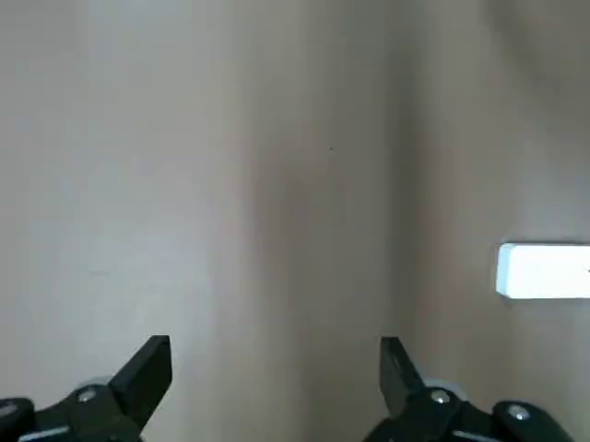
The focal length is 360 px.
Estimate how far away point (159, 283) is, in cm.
50.4
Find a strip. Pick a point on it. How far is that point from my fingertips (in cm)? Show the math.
Where the fingertips would meet: pixel (277, 342), depth ~ 15.6 cm
Strip: pixel (544, 271), depth ~ 57.5 cm
Ahead = object depth - fingertip depth = 57.5 - 15.6 = 41.9 cm
Right of the fingertips ~ 41.0 cm
Down from the fingertips ~ 2.3 cm
Total distance = sqrt(ahead**2 + right**2 + down**2) = sqrt(41.9**2 + 41.0**2 + 2.3**2) = 58.7 cm
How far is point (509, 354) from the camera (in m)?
0.61
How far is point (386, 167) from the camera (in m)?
0.54
